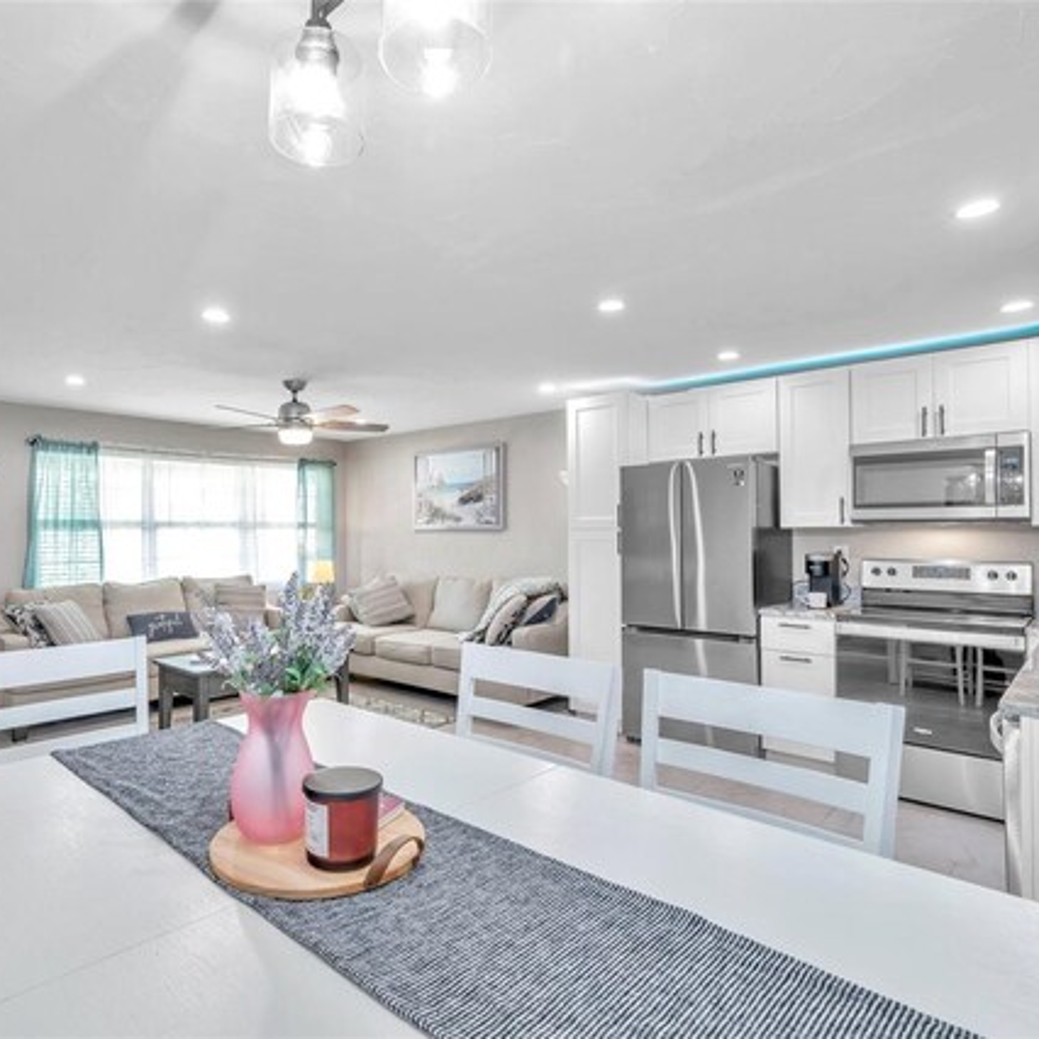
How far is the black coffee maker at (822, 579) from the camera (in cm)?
409.0
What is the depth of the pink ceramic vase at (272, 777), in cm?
120.7
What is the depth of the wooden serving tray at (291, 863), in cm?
112.4
